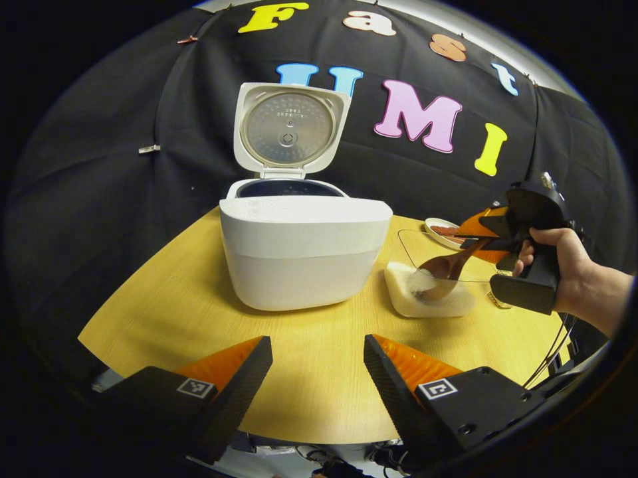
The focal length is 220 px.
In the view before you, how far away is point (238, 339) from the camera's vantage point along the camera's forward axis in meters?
0.252

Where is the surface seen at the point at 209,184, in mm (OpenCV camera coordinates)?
(-462, -262, 784)

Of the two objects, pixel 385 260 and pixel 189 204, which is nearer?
pixel 385 260

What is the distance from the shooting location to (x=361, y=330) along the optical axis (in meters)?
0.299

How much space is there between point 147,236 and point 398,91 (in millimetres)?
1231

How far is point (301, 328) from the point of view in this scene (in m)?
0.289

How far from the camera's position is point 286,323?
0.967 feet

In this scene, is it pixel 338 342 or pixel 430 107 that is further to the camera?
pixel 430 107

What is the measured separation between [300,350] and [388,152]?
0.781m

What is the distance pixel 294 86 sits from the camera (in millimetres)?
323

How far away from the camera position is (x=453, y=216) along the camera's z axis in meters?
0.806

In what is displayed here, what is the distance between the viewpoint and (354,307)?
34.3cm

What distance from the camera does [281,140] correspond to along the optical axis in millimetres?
420

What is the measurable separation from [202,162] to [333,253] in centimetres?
78.7

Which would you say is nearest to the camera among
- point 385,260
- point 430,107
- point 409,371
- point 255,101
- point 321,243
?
point 409,371

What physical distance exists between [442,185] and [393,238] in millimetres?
406

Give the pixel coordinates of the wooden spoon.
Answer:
(444, 269)

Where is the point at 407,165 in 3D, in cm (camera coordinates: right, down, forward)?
(34.8, -32.9, 73.9)
